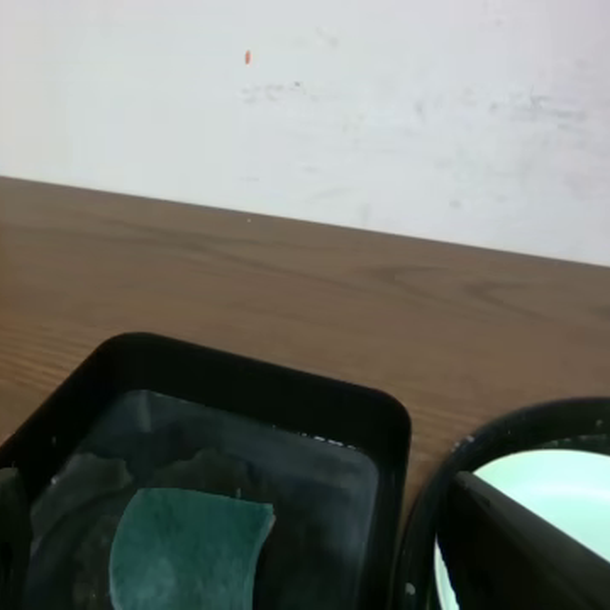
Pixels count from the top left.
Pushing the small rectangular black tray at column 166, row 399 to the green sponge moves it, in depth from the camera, closer
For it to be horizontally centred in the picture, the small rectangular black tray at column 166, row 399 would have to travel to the right.
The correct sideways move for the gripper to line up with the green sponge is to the left.
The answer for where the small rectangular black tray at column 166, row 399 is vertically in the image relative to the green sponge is up.
